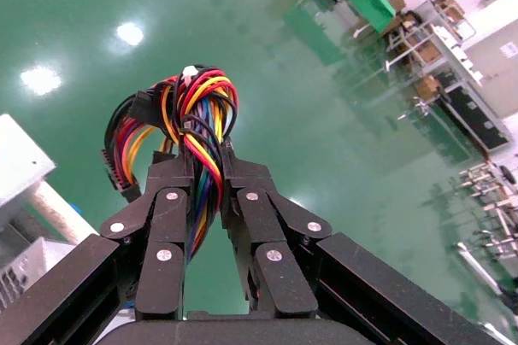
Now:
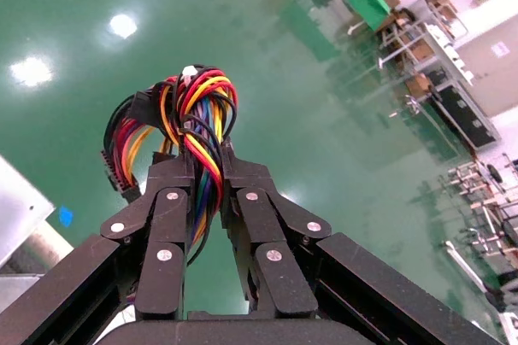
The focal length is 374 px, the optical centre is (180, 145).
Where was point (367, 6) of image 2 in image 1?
[372, 9]
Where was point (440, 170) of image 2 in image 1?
[452, 172]
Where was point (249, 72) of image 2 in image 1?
[254, 75]
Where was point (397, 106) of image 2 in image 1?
[405, 108]
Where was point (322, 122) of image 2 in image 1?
[329, 124]
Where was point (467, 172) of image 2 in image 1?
[480, 173]
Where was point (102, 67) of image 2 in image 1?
[108, 71]
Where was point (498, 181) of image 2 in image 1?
[512, 182]
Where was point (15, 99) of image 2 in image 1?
[24, 100]
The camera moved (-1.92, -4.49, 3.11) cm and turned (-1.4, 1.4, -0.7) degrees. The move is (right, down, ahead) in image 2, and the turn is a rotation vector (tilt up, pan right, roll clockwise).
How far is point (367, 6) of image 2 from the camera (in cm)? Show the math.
In image 1: (372, 9)
Lens distortion: small
Corrected for the turn = (372, 9) rotated by (1.4, -1.4, 0.7) degrees = (364, 3)
Parallax in x = 364 - 367 = -3 px, too small to triangulate
Estimated depth ≈ 444.5 cm
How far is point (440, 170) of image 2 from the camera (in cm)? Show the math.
In image 1: (452, 172)
Lens distortion: small
Corrected for the turn = (452, 172) rotated by (1.4, -1.4, 0.7) degrees = (438, 166)
Parallax in y = 166 - 170 = -4 px, too small to triangulate
Estimated depth ≈ 451.9 cm
